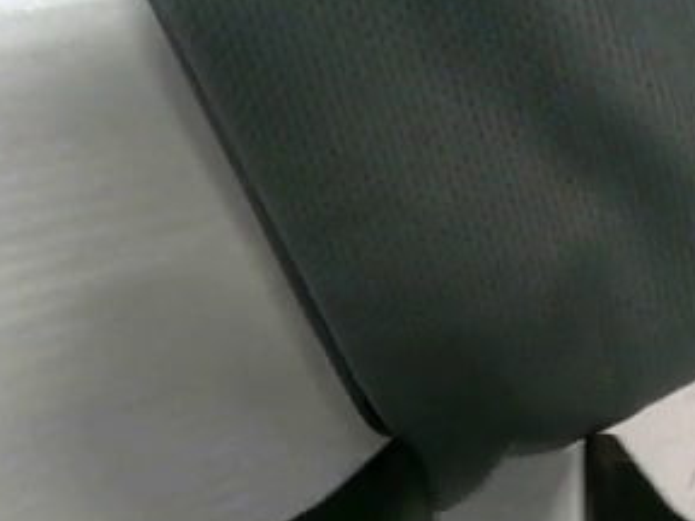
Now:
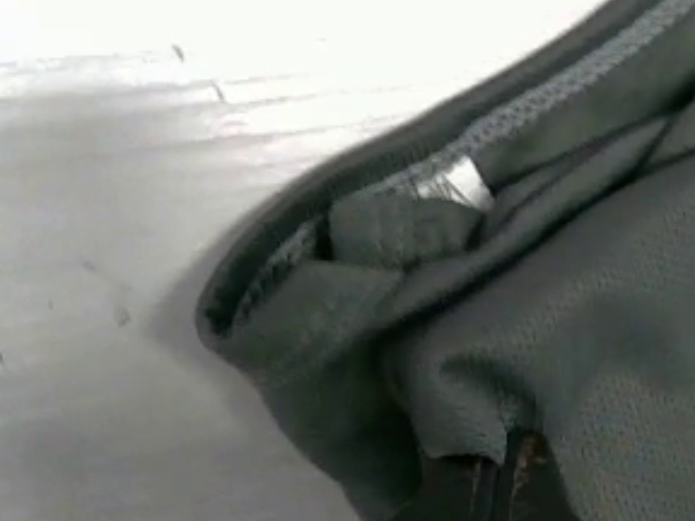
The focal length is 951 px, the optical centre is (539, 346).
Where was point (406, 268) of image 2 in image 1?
moved
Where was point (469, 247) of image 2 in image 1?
moved
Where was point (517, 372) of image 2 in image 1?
moved
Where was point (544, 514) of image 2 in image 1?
on the gripper
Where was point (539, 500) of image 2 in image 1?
on the gripper
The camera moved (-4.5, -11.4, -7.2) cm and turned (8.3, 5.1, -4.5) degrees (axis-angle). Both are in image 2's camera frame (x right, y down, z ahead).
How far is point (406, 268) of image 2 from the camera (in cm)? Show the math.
In image 1: it moved, so can't triangulate
Depth by eye ≈ 15.0 cm
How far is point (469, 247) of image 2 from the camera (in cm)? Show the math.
In image 1: it moved, so can't triangulate
Depth by eye ≈ 15.6 cm
